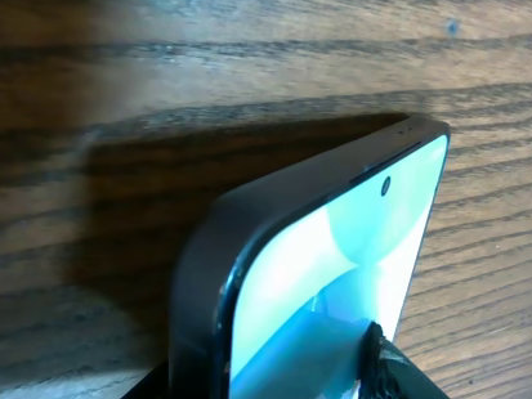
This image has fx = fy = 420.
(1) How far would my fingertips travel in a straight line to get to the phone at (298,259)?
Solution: 0.043 metres
